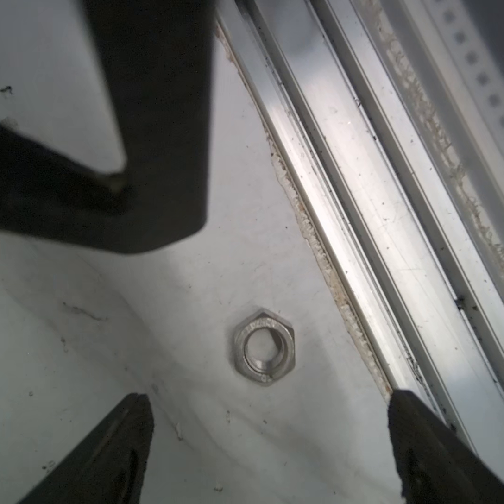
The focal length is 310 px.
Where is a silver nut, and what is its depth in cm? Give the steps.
Pixel: (262, 371)
Edge pixels: (233, 348), (294, 348)
Apparent size = 294 - 233 = 61 px
True size ≈ 2.5 cm
Depth = focal length · true size / apparent size = 310 · 2.5 / 61 = 12.7 cm
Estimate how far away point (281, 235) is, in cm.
13.4
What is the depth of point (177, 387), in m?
0.128
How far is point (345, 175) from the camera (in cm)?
13.6
